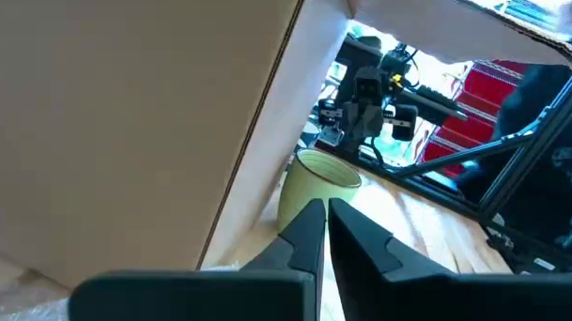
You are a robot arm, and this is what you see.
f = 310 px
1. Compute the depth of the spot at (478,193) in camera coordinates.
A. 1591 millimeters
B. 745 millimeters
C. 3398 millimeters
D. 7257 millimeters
B
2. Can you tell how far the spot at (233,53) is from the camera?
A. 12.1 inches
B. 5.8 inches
B
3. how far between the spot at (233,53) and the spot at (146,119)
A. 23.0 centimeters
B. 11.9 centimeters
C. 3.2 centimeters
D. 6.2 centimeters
D
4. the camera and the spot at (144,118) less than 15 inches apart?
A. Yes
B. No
A
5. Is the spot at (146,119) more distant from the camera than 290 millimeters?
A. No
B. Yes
A
